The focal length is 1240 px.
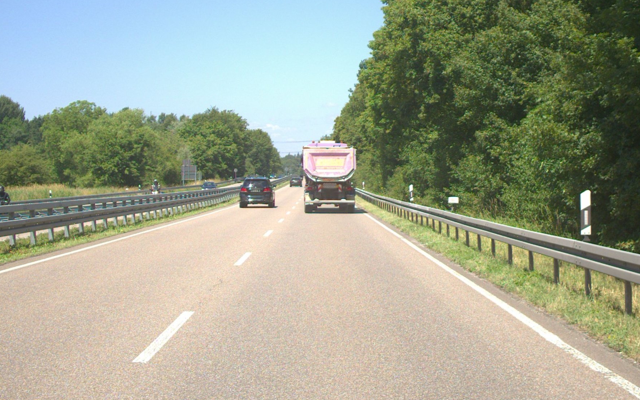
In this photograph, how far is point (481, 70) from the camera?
36.7 m

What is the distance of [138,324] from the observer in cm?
1293

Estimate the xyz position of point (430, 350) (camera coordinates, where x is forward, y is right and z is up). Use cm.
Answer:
(1099, 99, -133)

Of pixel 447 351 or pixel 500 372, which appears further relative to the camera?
pixel 447 351

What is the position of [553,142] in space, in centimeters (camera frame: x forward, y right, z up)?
(2150, 406, 100)

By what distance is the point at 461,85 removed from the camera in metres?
45.5

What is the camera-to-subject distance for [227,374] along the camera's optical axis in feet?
32.0

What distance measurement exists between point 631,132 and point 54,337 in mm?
11331

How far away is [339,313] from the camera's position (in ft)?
46.4

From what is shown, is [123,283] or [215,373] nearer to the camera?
[215,373]

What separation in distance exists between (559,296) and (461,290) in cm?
248

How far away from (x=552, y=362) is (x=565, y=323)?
2.93m

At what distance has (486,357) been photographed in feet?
35.1

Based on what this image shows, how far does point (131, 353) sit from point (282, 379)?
6.42ft

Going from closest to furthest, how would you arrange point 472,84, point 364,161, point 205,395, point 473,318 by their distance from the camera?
1. point 205,395
2. point 473,318
3. point 472,84
4. point 364,161

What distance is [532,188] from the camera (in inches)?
1289

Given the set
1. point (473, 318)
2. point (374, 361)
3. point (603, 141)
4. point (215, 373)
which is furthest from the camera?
point (603, 141)

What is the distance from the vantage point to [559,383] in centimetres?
939

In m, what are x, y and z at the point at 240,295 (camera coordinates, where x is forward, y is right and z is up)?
(16.16, -1.03, -1.23)

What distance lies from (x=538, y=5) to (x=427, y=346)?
30633 millimetres

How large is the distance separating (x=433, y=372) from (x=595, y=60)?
505 inches

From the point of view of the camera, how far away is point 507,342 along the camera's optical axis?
11.8 m

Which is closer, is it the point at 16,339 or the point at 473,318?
the point at 16,339
